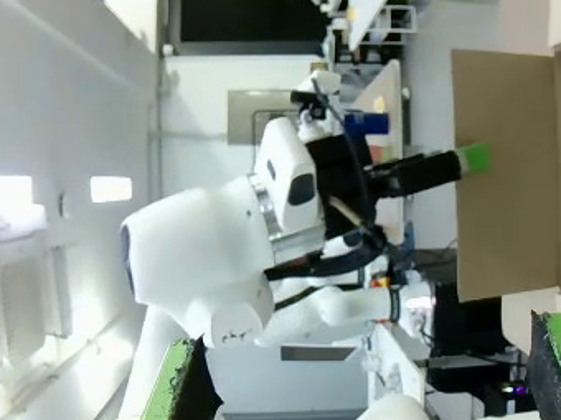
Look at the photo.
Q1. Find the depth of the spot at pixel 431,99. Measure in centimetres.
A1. 420 cm.

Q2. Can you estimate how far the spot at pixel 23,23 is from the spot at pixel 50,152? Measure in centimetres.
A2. 72 cm.

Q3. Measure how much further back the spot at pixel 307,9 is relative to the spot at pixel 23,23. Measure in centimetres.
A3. 286 cm.

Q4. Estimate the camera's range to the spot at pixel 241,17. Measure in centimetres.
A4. 561 cm.

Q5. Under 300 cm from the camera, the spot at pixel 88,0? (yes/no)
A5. No.

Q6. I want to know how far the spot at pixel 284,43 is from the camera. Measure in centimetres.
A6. 562 cm.

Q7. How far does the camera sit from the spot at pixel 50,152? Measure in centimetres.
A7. 310 cm.

